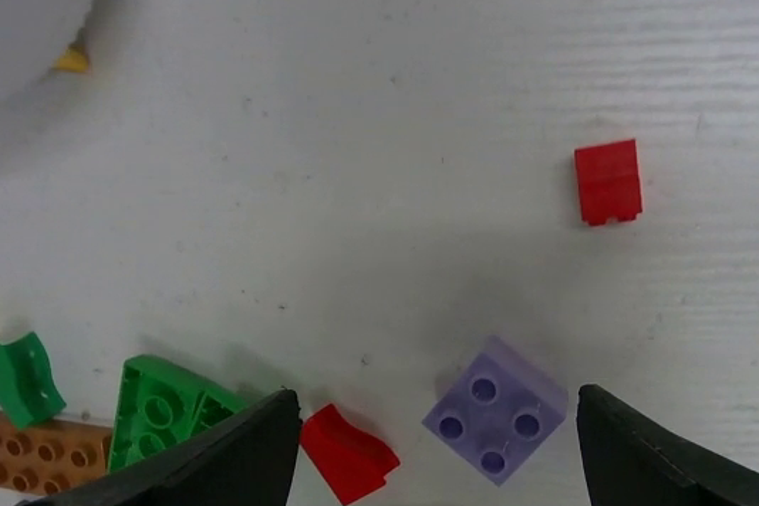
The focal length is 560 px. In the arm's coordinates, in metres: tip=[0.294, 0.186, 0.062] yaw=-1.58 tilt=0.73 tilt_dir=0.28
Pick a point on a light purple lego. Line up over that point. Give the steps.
Light purple lego: pixel (503, 407)
Going straight down, the gripper lands at: (454, 382)
Error right in the image ≈ 0.015 m
Error up in the image ≈ -0.007 m
Image right, in the arm's axes = (cos(yaw), sin(yaw)) = (cos(-1.58), sin(-1.58)) = (-0.009, -1.000)
Image up, in the arm's axes = (-sin(yaw), cos(yaw)) = (1.000, -0.009)
Move = error right * image right + error up * image up = 0.015 * (-0.009, -1.000) + (-0.007) * (1.000, -0.009) = (-0.007, -0.015) m
Goal = tip + move = (0.294, 0.186) + (-0.007, -0.015) = (0.287, 0.171) m
Distance to move = sqrt((-0.007)^2 + (-0.015)^2) = 0.017 m
Lined up already (within 0.02 m)? 0.017 < 0.02, so yes
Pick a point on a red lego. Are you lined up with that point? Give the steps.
Red lego: pixel (348, 456)
Going straight down, the gripper lands at: (454, 382)
Error right in the image ≈ -0.038 m
Error up in the image ≈ -0.030 m
Image right, in the arm's axes = (cos(yaw), sin(yaw)) = (cos(-1.58), sin(-1.58)) = (-0.009, -1.000)
Image up, in the arm's axes = (-sin(yaw), cos(yaw)) = (1.000, -0.009)
Move = error right * image right + error up * image up = -0.038 * (-0.009, -1.000) + (-0.030) * (1.000, -0.009) = (-0.030, 0.038) m
Goal = tip + move = (0.294, 0.186) + (-0.030, 0.038) = (0.264, 0.224) m
Distance to move = sqrt((-0.030)^2 + 0.038^2) = 0.048 m
Lined up (within 0.02 m)? 0.048 >= 0.02, so no
